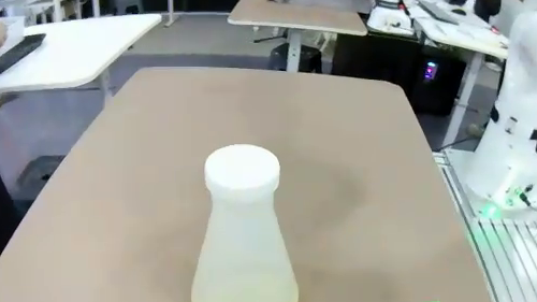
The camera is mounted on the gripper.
Q1. I'm curious how wide the white cap at (241, 172) is.
A1. Somewhere near 50 mm.

